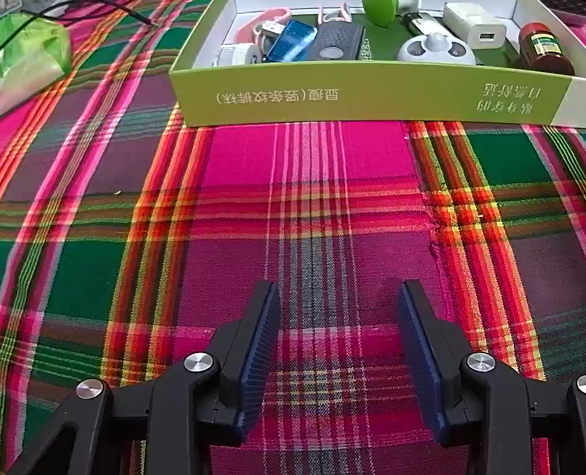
[request] how far away is the point at (x=356, y=279) from the camera in this shot
1. 0.217 metres
2. 0.131 metres
[reply] 2
[request] how far away is the point at (x=502, y=217) from the camera in this shot
1. 0.137 metres
2. 0.069 metres
[reply] 1
[request] how far away is the point at (x=28, y=75) from the camera in this shot
1. 0.216 metres
2. 0.153 metres
[reply] 1
[request] how far away is the point at (x=261, y=369) from the camera in this shot
1. 0.146 metres
2. 0.060 metres
3. 0.094 metres
4. 0.039 metres
[reply] 3
[request] how far away is the point at (x=296, y=417) from the camera in this shot
1. 0.107 metres
2. 0.167 metres
[reply] 1
